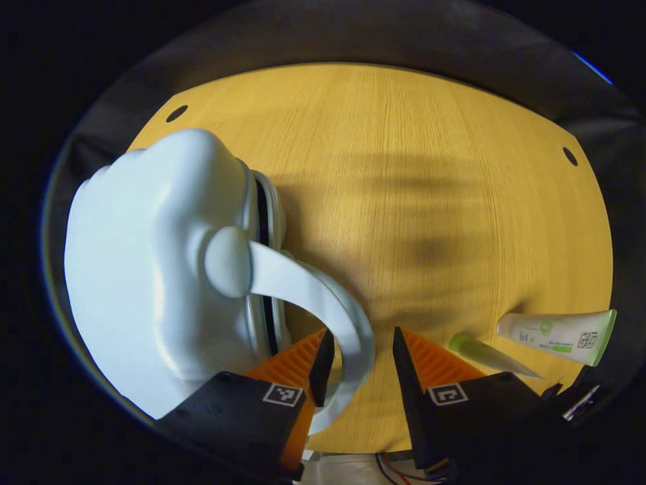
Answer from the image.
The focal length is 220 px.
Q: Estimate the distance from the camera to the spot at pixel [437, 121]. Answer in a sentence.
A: In camera coordinates, the spot at pixel [437, 121] has a depth of 205 millimeters.
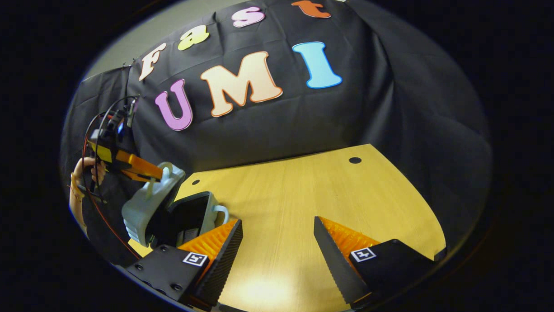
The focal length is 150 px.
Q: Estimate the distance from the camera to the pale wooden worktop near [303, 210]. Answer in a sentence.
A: In camera coordinates, the pale wooden worktop near [303, 210] has a depth of 418 millimeters.
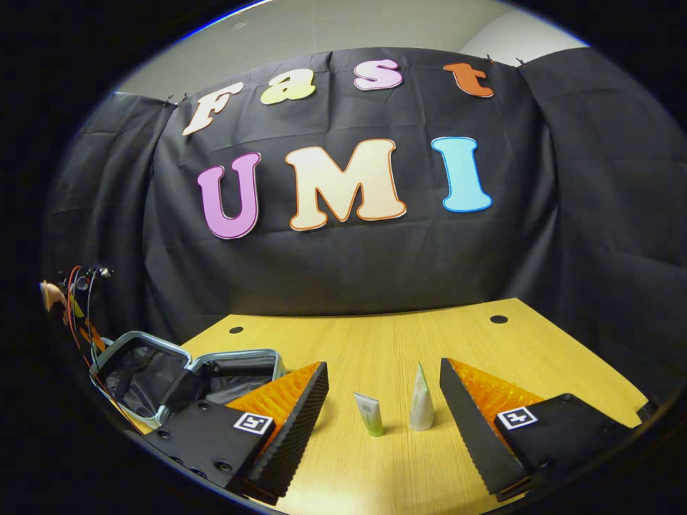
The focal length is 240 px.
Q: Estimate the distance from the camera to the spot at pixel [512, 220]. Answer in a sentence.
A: In camera coordinates, the spot at pixel [512, 220] has a depth of 642 millimeters.
